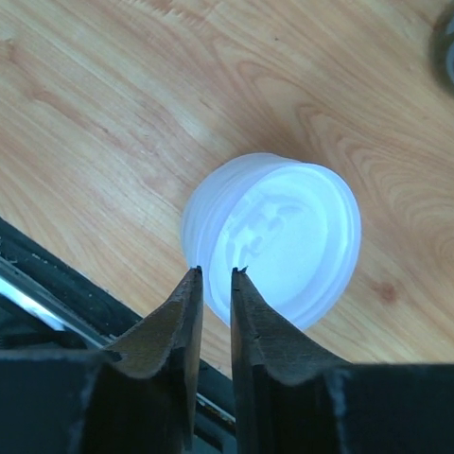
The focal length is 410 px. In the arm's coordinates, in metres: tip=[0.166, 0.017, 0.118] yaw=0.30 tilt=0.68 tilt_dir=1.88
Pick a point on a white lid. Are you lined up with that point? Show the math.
White lid: pixel (287, 235)
Going straight down, the gripper lands at: (216, 248)
Gap right in the picture ≈ 0.036 m
Gap up in the picture ≈ 0.002 m
Picture right, in the arm's axes = (cos(yaw), sin(yaw)) = (cos(0.30), sin(0.30)) = (0.955, 0.296)
Picture up, in the arm's axes = (-sin(yaw), cos(yaw)) = (-0.296, 0.955)
Move = gap right × picture right + gap up × picture up = 0.036 × (0.955, 0.296) + 0.002 × (-0.296, 0.955) = (0.034, 0.013) m
Goal = tip + move = (0.166, 0.017) + (0.034, 0.013) = (0.200, 0.030) m
Length of the move = √(0.034² + 0.013²) = 0.036 m
Lined up (within 0.02 m)? 0.036 ≥ 0.02, so no
